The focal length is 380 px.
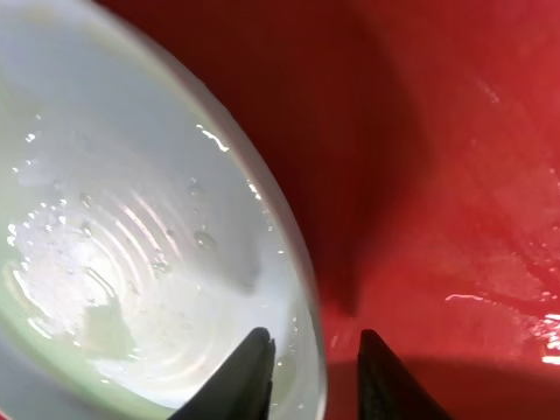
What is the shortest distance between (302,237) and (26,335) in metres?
0.139

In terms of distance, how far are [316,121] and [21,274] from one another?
133 mm

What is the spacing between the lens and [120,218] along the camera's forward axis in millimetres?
117

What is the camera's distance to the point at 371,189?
8.8 centimetres

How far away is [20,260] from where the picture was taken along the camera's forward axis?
5.86 inches

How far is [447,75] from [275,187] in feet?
0.152

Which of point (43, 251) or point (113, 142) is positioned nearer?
point (113, 142)

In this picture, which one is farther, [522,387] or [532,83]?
[522,387]

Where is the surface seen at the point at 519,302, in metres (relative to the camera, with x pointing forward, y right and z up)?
(0.084, 0.057, -0.022)

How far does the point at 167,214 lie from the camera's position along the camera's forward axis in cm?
10.9

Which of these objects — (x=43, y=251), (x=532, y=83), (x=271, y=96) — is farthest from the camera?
(x=43, y=251)

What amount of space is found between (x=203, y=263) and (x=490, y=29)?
0.297 ft

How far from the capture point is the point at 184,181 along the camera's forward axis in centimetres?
10.2

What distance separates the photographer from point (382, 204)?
8.8 cm

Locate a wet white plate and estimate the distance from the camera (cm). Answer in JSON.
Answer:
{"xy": [117, 233], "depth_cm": 12.1}

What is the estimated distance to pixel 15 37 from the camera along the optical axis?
104 millimetres

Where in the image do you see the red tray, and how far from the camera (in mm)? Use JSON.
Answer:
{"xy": [502, 175], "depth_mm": 75}

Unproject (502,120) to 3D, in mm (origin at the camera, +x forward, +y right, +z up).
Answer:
(71, 44, 18)

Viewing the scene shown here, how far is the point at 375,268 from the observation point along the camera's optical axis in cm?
9.6
